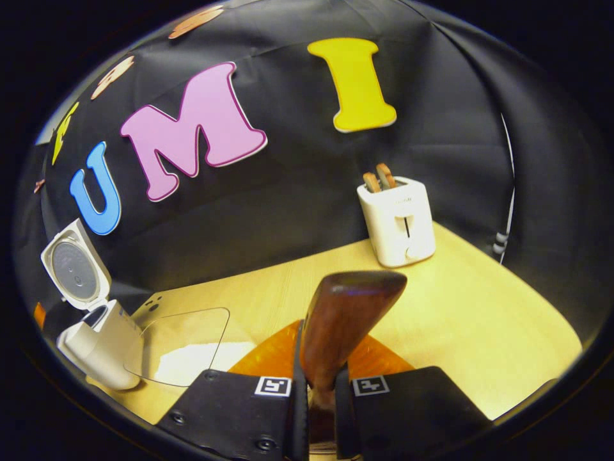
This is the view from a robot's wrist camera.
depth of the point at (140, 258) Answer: 54.6 cm
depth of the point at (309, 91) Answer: 35.7 cm
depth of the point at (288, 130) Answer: 40.4 cm
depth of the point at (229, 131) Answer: 38.9 cm
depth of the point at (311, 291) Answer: 42.7 cm
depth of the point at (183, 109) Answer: 33.7 cm
